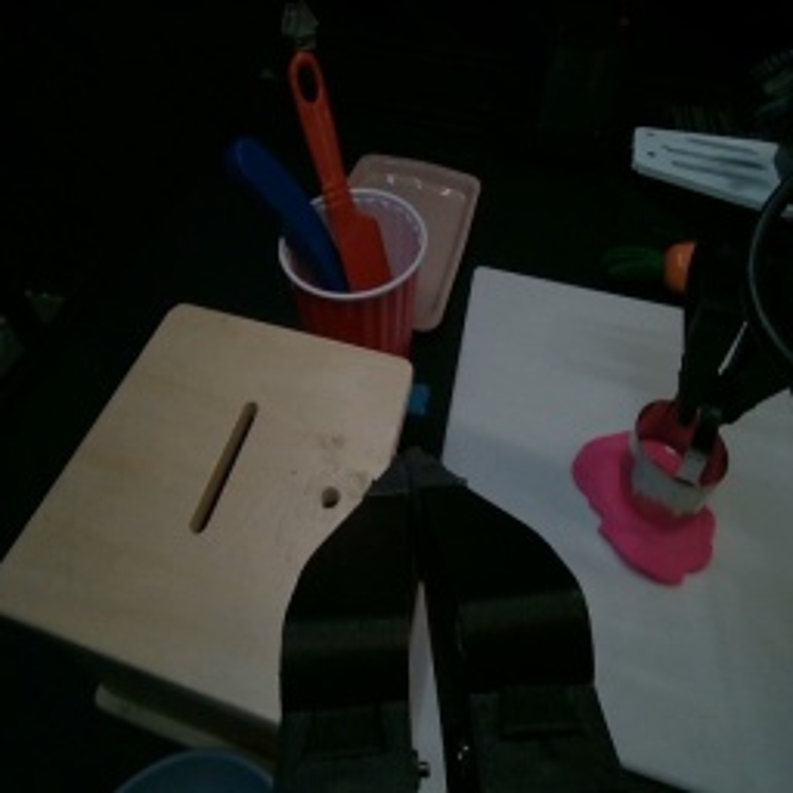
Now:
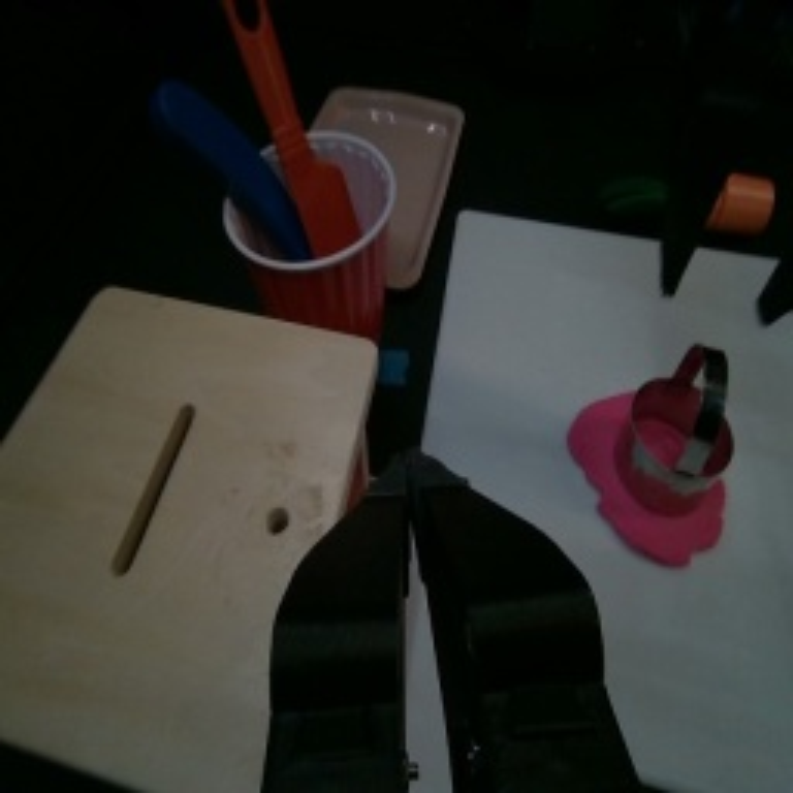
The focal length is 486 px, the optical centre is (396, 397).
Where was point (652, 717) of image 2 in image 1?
[649, 713]
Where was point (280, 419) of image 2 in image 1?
[330, 417]
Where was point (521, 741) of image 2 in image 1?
on the gripper
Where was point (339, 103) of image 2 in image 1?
[368, 167]
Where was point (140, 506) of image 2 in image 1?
[213, 480]
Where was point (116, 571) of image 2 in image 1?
[193, 529]
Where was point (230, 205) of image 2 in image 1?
[284, 243]
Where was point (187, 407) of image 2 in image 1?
[251, 403]
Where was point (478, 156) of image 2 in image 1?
[493, 220]
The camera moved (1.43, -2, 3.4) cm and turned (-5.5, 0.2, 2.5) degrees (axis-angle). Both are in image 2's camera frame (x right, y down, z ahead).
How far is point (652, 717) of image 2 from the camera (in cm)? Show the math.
Match in image 1: (649, 713)
Lens distortion: small, but non-square pixels can throw off triangulation
Depth: about 22.4 cm
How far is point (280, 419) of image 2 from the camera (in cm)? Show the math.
Match in image 1: (330, 417)
Lens distortion: small
Without the rotation = (330, 417) rotated by (5.5, -0.2, -2.5) degrees = (328, 373)
Disparity in x = 328 - 280 = 48 px
Pixels from centre = 328 - 396 = -68 px
Depth = (focal length * move right - pixels from centre * move ahead) / disparity = (486 * 1.43 - (-68) * 3.4) / 48 = (694.98 - (-231.2)) / 48 = 926.18 / 48 = 19.3 cm
